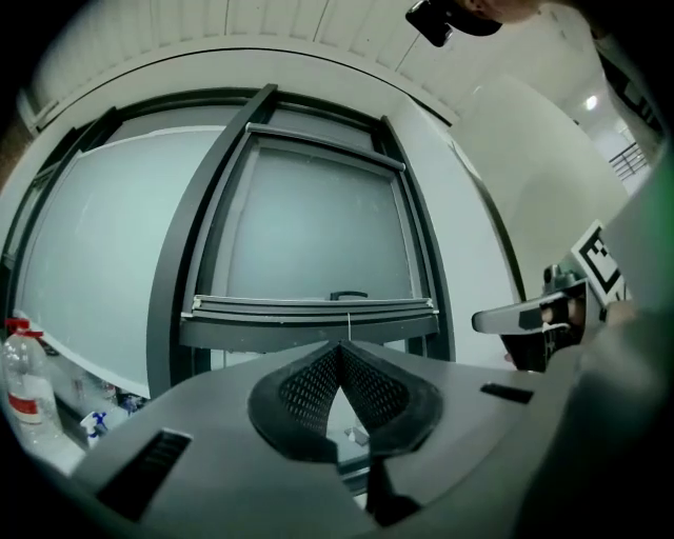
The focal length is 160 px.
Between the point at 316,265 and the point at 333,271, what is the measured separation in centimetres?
6.2

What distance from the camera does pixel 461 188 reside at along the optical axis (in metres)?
0.51

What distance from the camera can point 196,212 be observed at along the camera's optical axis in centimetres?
34.1

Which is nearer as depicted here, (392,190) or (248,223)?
(248,223)

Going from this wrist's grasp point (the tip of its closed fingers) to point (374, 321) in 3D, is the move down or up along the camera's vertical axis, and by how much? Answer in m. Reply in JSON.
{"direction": "down", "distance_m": 0.116}

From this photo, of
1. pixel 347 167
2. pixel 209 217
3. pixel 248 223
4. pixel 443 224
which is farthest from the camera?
pixel 347 167

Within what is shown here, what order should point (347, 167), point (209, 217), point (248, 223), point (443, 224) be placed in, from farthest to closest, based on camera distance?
point (347, 167)
point (443, 224)
point (248, 223)
point (209, 217)

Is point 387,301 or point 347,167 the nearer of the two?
point 387,301

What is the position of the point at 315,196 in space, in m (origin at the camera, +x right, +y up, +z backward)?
(-0.093, 0.295, -0.628)

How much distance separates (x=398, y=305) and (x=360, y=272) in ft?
0.60

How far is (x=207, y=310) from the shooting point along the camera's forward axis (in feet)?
1.07

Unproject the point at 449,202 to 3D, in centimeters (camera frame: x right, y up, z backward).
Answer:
(48.0, 27.7, -57.8)

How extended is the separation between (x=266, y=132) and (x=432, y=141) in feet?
2.65

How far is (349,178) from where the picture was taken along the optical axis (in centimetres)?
73.1

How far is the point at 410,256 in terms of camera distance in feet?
2.22

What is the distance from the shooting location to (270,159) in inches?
24.07

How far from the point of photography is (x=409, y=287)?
0.64 metres

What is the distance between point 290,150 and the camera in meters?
0.65

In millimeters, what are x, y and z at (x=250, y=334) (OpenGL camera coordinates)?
(-219, -169, -351)

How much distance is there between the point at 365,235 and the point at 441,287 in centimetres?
37.4

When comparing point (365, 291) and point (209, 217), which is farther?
point (365, 291)

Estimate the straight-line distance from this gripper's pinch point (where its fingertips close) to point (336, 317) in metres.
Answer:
0.34

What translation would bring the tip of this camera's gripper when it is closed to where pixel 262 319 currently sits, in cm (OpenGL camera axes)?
(-19.9, -8.1, -26.3)

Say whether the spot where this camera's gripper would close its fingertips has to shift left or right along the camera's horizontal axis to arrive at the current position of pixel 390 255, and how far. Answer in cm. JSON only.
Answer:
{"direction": "right", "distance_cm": 21.7}

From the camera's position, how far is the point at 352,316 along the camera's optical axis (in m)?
0.45

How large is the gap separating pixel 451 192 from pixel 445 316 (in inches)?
20.40

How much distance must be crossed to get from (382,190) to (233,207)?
0.71 metres
